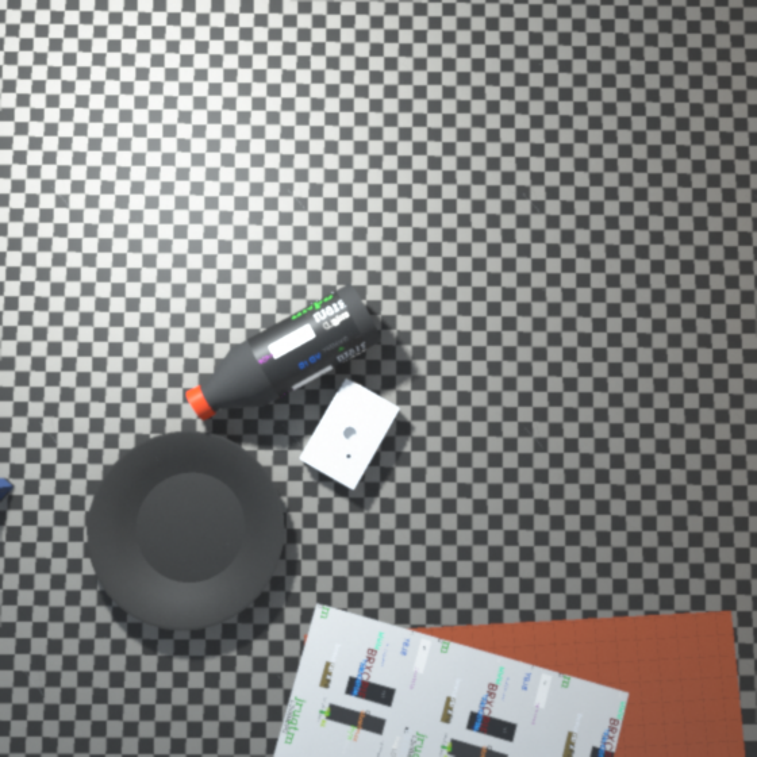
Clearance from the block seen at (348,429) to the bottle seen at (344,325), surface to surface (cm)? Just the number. 1.4
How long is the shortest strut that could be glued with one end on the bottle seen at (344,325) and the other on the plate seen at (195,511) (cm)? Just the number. 1.1
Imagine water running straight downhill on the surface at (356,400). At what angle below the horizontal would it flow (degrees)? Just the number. 0
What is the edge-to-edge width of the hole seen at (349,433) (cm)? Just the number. 1.3
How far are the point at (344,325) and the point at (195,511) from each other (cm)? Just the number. 22.3
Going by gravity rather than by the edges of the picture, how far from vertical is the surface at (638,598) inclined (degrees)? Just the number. 90
